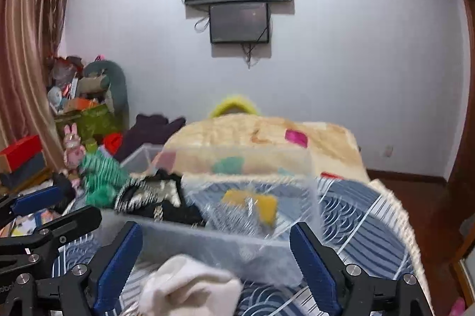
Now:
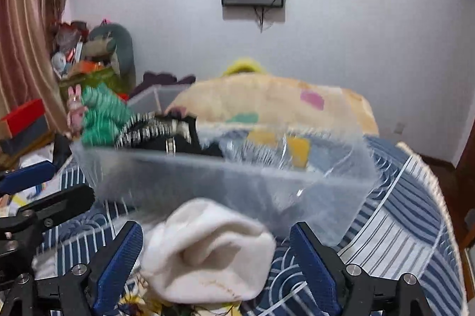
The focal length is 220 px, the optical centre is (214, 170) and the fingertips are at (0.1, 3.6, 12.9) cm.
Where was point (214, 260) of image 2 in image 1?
[192, 301]
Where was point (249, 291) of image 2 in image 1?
out of view
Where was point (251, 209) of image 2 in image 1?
[221, 261]
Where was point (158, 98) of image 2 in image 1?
[149, 156]
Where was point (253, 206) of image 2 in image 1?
[224, 259]
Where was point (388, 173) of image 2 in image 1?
[352, 218]
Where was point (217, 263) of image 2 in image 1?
[194, 303]
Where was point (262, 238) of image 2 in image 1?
[230, 284]
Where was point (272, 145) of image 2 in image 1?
[241, 207]
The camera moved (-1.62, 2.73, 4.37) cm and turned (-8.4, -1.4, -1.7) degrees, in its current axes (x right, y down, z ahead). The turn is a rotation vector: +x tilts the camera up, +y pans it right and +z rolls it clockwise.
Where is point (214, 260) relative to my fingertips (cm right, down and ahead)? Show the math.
Match in image 1: (192, 301)
Lens distortion: too large to triangulate
Depth by eye ≈ 11.7 cm
Right of the camera ≈ 0.0 cm
Down from the camera ≈ 5.1 cm
From the fingertips = (right, down, depth) - fingertips = (0.0, 5.1, 11.7) - (0.1, 3.6, 12.9) = (-0.1, 1.5, -1.2) cm
Between the fingers? maybe
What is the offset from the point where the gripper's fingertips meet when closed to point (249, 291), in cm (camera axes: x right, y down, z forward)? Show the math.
Match in image 1: out of view, so can't triangulate
Depth by eye ≈ 11.4 cm
Right of the camera ≈ 2.0 cm
Down from the camera ≈ 7.2 cm
From the fingertips = (right, down, depth) - fingertips = (2.0, 7.2, 11.4) - (0.1, 3.6, 12.9) = (1.9, 3.6, -1.5) cm
Between the fingers? no
